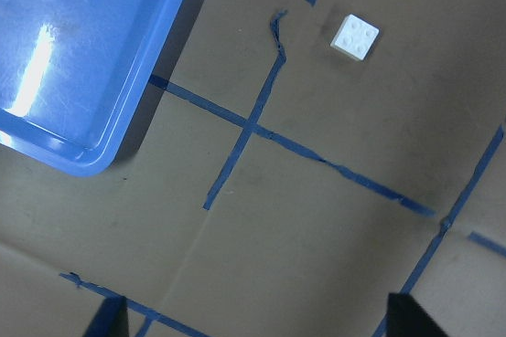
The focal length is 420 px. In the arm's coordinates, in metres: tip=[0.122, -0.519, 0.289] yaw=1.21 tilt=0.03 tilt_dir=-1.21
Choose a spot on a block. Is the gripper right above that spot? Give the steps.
Block: pixel (354, 37)
Going straight down, the gripper lands at: (241, 175)
Error right in the image ~ 0.110 m
Error up in the image ~ 0.138 m
Image right, in the arm's axes = (cos(yaw), sin(yaw)) = (cos(1.21), sin(1.21)) = (0.353, 0.936)
Image up, in the arm's axes = (-sin(yaw), cos(yaw)) = (-0.936, 0.353)
Move = error right * image right + error up * image up = 0.110 * (0.353, 0.936) + 0.138 * (-0.936, 0.353) = (-0.090, 0.152) m
Goal = tip + move = (0.122, -0.519) + (-0.090, 0.152) = (0.032, -0.367) m
Distance to move = sqrt((-0.090)**2 + 0.152**2) = 0.177 m
Lined up (within 0.02 m)? 0.177 >= 0.02, so no
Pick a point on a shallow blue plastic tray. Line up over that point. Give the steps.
Shallow blue plastic tray: pixel (49, 23)
Going straight down, the gripper lands at: (241, 175)
Error right in the image ~ -0.192 m
Error up in the image ~ 0.161 m
Image right, in the arm's axes = (cos(yaw), sin(yaw)) = (cos(1.21), sin(1.21)) = (0.353, 0.936)
Image up, in the arm's axes = (-sin(yaw), cos(yaw)) = (-0.936, 0.353)
Move = error right * image right + error up * image up = -0.192 * (0.353, 0.936) + 0.161 * (-0.936, 0.353) = (-0.218, -0.123) m
Goal = tip + move = (0.122, -0.519) + (-0.218, -0.123) = (-0.096, -0.642) m
Distance to move = sqrt((-0.218)**2 + (-0.123)**2) = 0.250 m
Lined up to begin with (within 0.02 m)? 0.250 >= 0.02, so no
